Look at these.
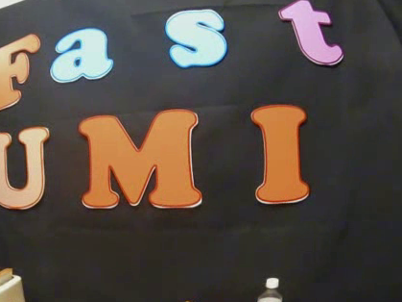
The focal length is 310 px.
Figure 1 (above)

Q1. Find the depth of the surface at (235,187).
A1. 33.3 inches

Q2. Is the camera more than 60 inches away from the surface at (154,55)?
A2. no

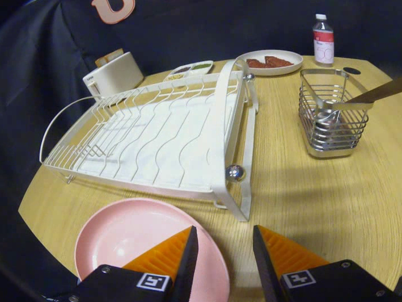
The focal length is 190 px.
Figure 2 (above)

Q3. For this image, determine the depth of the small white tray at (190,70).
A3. 21.5 inches

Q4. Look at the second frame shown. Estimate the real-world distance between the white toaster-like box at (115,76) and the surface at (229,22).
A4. 17.7 inches

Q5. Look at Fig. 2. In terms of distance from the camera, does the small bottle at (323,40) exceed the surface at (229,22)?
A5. no

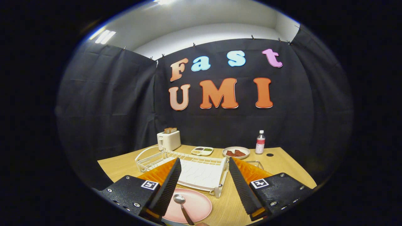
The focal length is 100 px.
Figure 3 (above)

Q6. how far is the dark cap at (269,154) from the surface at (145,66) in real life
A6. 66.2 inches

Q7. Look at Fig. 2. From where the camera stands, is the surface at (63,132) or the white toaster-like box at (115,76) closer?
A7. the white toaster-like box at (115,76)

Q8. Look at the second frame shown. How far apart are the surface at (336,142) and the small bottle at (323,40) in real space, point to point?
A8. 14.9 inches

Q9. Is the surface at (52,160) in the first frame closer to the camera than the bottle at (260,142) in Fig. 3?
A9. no

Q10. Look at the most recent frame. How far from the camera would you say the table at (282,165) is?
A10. 14.4 inches

